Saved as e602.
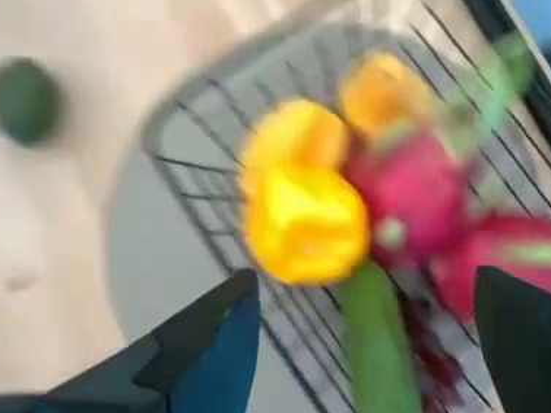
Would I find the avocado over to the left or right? Left.
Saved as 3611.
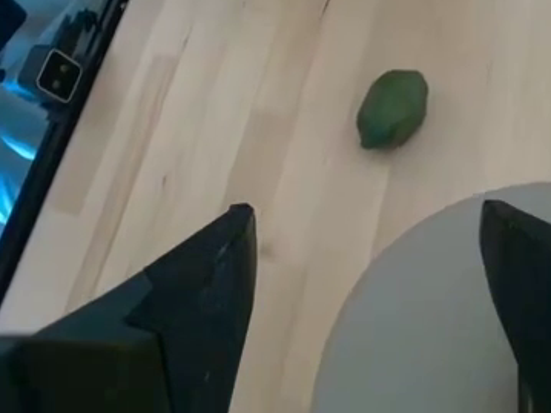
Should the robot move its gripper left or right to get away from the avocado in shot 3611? Left.
